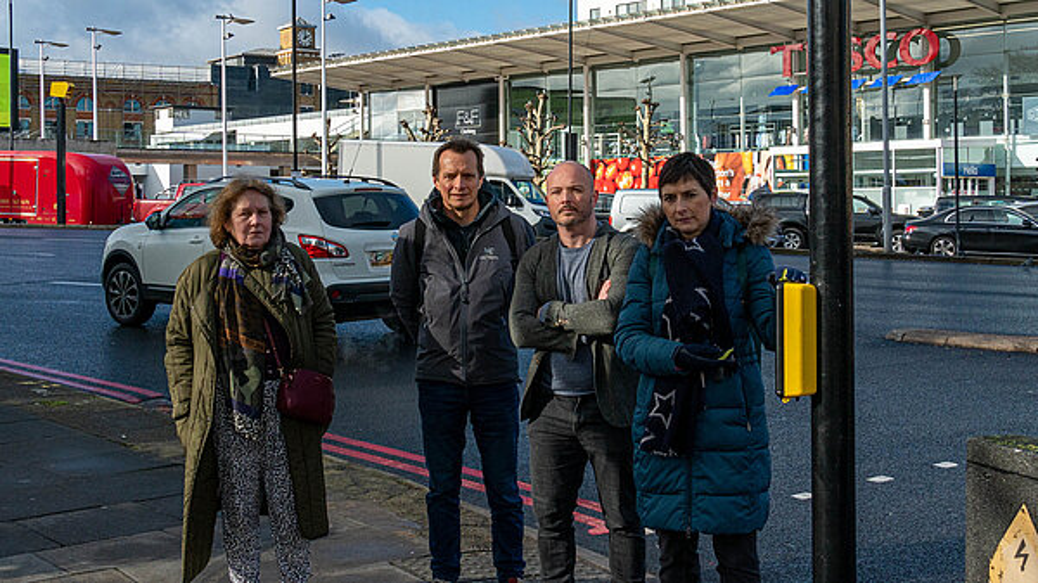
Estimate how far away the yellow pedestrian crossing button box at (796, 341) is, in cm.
351.6
